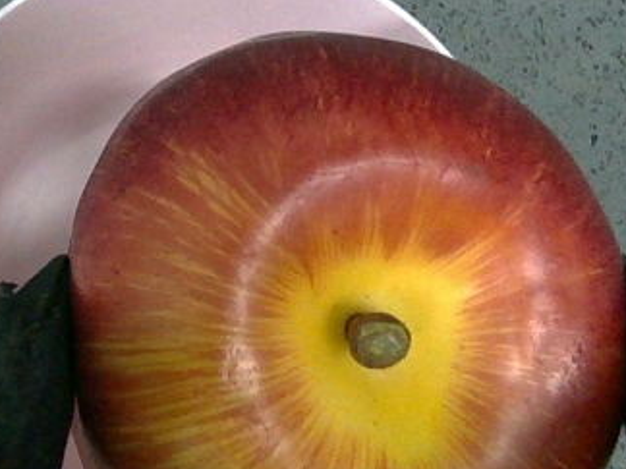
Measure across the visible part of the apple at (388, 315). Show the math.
True span ~ 6.4 cm
Edge pixels: (76, 315), (625, 315)
Span in pixels = 625 - 76 = 549 px
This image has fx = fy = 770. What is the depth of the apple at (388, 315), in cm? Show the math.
Distance = focal length * true span / span in pixels = 770 * 6.4 / 549 = 9.0 cm
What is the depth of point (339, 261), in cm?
8.4
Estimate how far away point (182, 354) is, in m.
0.08
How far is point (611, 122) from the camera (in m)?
0.22
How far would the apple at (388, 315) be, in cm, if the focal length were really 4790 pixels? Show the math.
Distance = focal length * true span / span in pixels = 4790 * 6.4 / 549 = 55.8 cm
